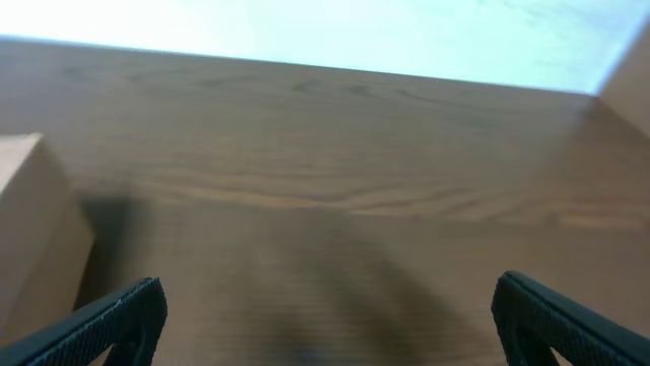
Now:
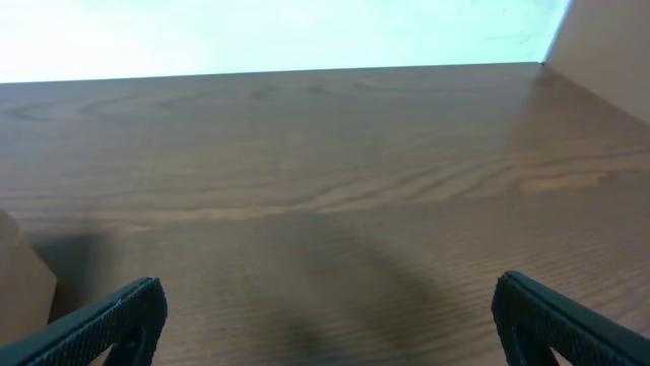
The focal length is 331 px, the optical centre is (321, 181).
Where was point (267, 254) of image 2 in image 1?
[292, 246]
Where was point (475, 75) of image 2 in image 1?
[521, 99]
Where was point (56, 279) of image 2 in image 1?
[93, 238]
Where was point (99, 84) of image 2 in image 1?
[151, 57]
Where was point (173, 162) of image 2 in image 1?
[212, 142]
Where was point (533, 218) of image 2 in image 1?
[562, 254]
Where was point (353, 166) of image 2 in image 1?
[386, 173]
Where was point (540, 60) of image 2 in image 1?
[592, 93]
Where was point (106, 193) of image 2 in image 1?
[147, 163]
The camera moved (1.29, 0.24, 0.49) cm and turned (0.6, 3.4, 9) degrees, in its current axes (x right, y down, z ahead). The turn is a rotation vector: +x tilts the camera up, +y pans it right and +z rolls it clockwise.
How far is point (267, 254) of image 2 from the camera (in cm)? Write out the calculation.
In image 1: (292, 246)
Lens distortion: small
Corrected for the turn = (292, 246) rotated by (-0.6, -3.4, -9) degrees = (283, 255)
Shift in x = 283 − 267 = 16 px
Pixels from centre = 283 − 321 = -38 px
Depth = (focal length × move right − pixels from centre × move ahead) / shift = (331 × 1.29 − (-38) × 0.49) / 16 = (426.99 − (-18.62)) / 16 = 445.61 / 16 = 27.9 cm
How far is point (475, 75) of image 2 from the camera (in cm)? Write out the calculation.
In image 1: (521, 99)
Lens distortion: small
Corrected for the turn = (521, 99) rotated by (-0.6, -3.4, -9) degrees = (480, 78)
Shift in x = 480 − 475 = 5 px, too small to triangulate
Depth ≈ 58.9 cm
